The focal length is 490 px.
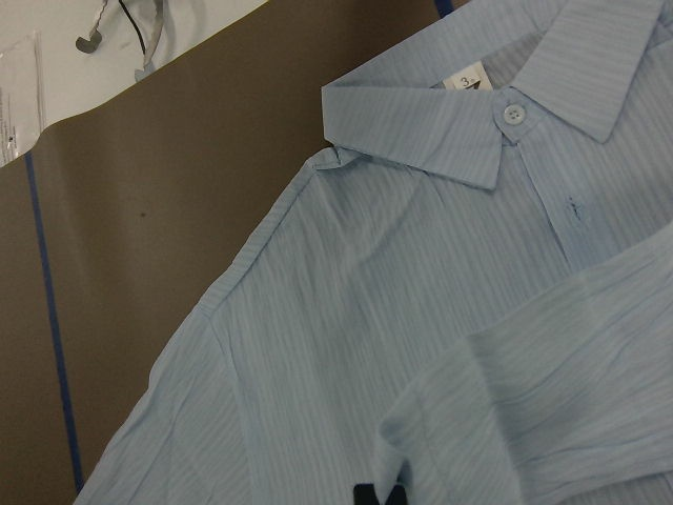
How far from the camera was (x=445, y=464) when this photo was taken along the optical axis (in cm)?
20.6

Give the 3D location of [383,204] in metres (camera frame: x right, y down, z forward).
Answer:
(0.030, -0.031, 0.322)

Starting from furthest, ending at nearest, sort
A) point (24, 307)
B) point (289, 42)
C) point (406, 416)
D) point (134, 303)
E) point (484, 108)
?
point (24, 307) → point (134, 303) → point (289, 42) → point (484, 108) → point (406, 416)

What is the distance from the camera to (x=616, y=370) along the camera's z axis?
237mm

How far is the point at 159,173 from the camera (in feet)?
1.31

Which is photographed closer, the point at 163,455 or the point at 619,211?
the point at 619,211

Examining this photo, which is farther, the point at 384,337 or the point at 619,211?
the point at 384,337

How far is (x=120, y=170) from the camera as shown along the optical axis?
417mm

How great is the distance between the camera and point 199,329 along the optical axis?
368mm

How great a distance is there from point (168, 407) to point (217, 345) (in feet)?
0.21

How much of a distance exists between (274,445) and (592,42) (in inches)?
12.68

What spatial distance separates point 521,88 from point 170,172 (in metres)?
0.27

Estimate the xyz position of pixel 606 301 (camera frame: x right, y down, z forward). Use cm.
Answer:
(13.4, 2.5, 24.2)

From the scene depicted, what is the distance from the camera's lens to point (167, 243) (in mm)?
389

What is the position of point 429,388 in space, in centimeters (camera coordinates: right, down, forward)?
(4.1, 6.2, 21.8)

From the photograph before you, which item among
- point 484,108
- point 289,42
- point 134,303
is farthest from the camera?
point 134,303

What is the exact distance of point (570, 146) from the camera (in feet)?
0.92

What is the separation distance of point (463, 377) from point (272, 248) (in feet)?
0.57

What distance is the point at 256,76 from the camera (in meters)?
0.37

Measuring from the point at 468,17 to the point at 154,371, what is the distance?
0.34m

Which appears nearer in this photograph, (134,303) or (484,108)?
(484,108)

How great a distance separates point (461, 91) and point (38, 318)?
406 mm

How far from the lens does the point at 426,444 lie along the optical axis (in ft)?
0.67
